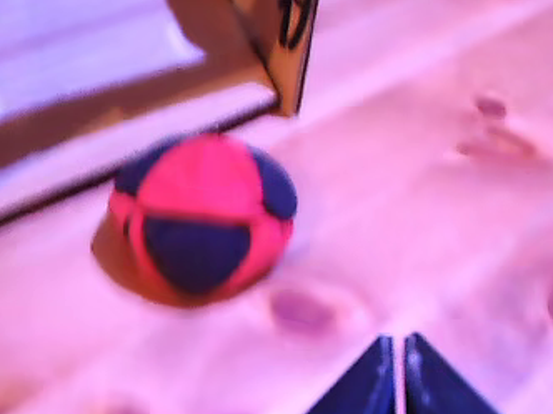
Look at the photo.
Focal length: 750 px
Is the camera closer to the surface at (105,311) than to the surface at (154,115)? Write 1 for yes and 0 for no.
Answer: 1
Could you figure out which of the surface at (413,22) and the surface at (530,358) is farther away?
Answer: The surface at (413,22).
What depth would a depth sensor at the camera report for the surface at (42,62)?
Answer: About 29.1 centimetres.
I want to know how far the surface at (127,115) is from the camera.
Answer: About 30.2 centimetres.
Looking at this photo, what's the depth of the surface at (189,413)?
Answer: About 24.0 centimetres.
